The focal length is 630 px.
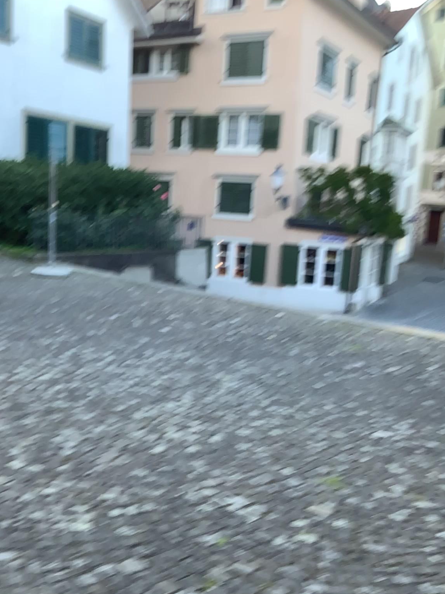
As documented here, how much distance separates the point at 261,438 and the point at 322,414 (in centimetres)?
82

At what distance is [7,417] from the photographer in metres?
3.78

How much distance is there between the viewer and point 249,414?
4390 millimetres

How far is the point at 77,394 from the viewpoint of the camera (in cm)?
440

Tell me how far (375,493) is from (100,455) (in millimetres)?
1451

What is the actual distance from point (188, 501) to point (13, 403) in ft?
5.57

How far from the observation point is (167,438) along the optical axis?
374 cm

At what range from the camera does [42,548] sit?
235 cm

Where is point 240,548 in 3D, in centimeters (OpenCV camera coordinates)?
(7, 101, 252)

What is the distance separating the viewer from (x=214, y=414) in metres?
4.31

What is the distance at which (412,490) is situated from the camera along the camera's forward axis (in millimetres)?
3354

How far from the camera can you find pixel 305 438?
402cm

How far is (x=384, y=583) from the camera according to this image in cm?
238

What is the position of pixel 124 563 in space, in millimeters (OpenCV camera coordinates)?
(-362, 985, 2309)

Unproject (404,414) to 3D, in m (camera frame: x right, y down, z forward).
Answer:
(1.40, 0.91, 4.85)
